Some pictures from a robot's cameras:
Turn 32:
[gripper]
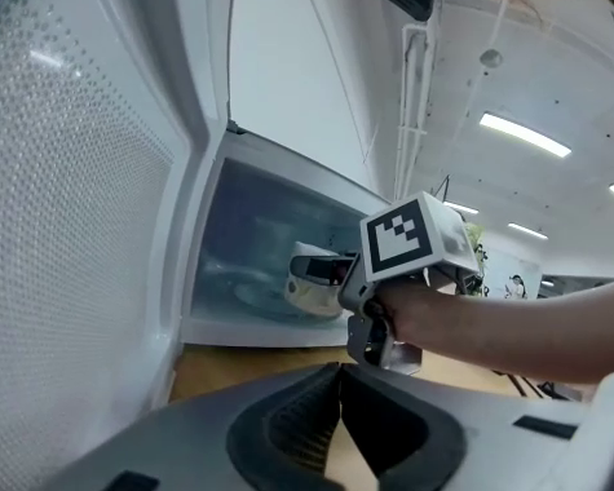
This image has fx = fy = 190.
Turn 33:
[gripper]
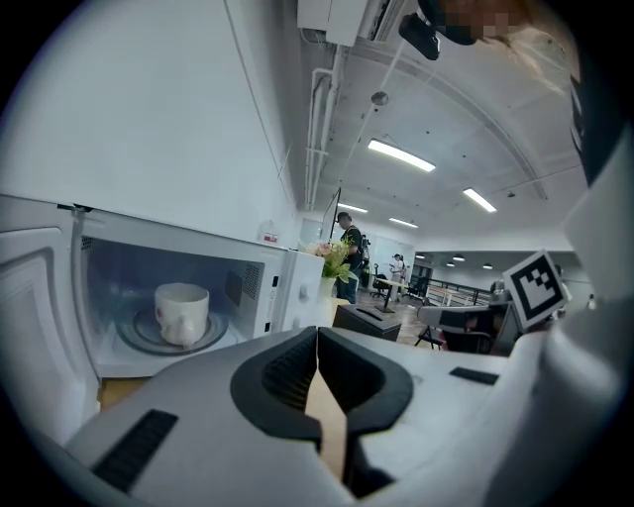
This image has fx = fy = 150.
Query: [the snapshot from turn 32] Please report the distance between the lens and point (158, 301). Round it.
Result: The distance from the camera to point (158, 301) is 0.14 m.
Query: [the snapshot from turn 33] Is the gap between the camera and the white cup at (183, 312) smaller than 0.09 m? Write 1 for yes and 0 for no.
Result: 0
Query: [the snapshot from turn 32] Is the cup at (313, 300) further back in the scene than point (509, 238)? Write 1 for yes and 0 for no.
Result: 0
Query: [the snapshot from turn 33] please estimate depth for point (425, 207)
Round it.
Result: The camera is separated from point (425, 207) by 4.78 m.
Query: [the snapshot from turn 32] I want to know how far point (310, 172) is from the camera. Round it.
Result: The distance between the lens and point (310, 172) is 0.23 m.
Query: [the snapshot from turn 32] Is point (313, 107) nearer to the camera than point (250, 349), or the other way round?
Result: Of point (313, 107) and point (250, 349), the one nearer the lens is point (250, 349).
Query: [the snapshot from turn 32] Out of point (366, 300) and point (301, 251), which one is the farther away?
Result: For point (366, 300) versus point (301, 251), the deeper object is point (301, 251).
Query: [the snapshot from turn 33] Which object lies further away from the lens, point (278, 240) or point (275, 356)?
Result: Between point (278, 240) and point (275, 356), the one lying at greater depth is point (278, 240).
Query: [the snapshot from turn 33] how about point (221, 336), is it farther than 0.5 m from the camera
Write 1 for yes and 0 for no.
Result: 0
